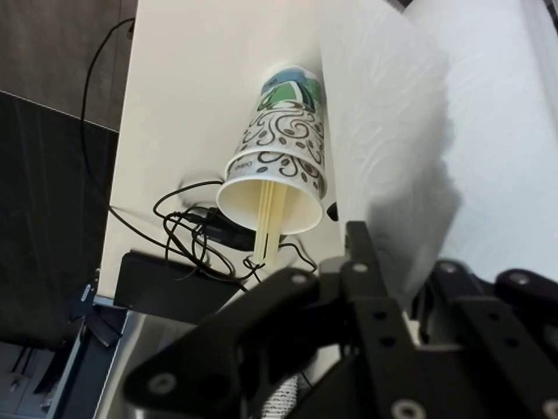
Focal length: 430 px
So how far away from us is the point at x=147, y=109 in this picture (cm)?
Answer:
48.3 cm
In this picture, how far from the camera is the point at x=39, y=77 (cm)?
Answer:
179.6 cm
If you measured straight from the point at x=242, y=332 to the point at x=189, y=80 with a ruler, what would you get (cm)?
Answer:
38.3 cm
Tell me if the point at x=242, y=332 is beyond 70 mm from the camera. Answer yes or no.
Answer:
yes
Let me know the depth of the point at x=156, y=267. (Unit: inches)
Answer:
33.1 in
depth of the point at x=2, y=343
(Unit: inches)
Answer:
265.3 in
